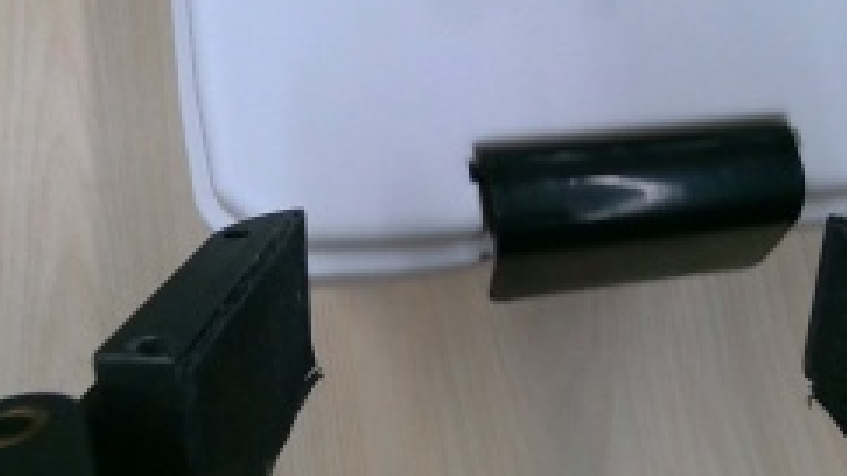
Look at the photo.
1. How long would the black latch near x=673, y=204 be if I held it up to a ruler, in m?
It's 0.068 meters long.
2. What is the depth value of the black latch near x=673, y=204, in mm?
Looks like 156 millimeters.
